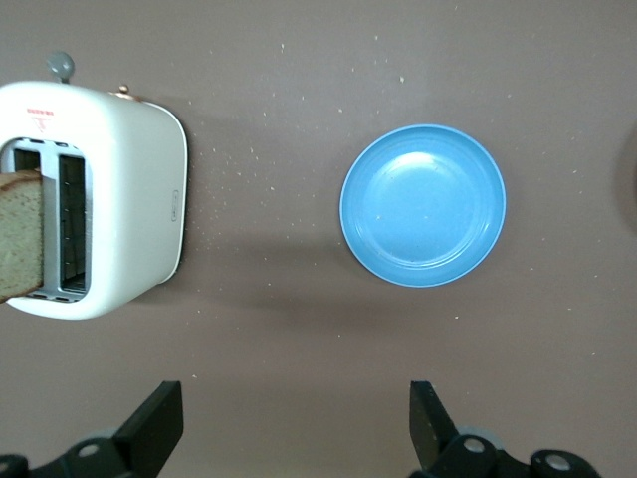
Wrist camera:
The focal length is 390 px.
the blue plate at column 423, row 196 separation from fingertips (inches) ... 14.4
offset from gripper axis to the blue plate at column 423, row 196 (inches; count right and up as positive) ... 5.4, 3.6
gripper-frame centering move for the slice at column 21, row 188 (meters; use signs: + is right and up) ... -0.249, 0.095
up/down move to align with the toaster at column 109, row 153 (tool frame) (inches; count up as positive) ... 5.0
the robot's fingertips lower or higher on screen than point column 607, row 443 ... higher
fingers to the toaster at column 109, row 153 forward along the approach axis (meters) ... 0.189
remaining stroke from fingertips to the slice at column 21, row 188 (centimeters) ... 17.4
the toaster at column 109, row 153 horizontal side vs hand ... left
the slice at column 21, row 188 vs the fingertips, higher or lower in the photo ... higher
